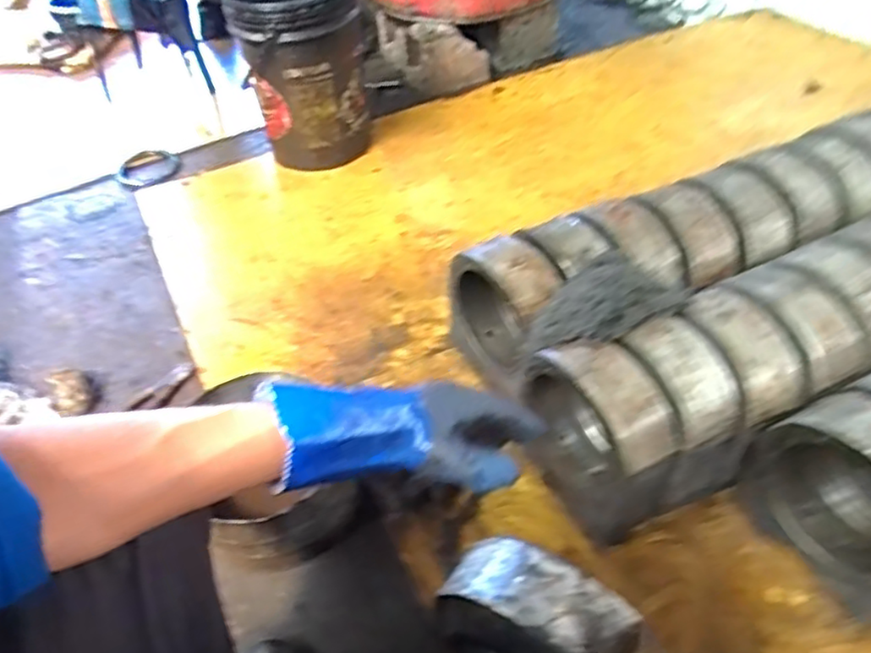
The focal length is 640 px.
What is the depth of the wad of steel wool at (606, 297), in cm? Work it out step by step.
Opposite edges: (525, 356), (678, 283)
True size ≈ 22.9 cm
Size in pixels = √((678 - 525)² + (356 - 283)²) = 170 px
Depth = focal length · true size / size in pixels = 640 · 22.9 / 170 = 86.2 cm
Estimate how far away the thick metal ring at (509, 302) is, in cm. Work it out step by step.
Opposite edges: (504, 235), (505, 392)
True size ≈ 25.1 cm
Size in pixels = √((505 - 504)² + (392 - 235)²) = 157 px
Depth = focal length · true size / size in pixels = 640 · 25.1 / 157 = 102.3 cm
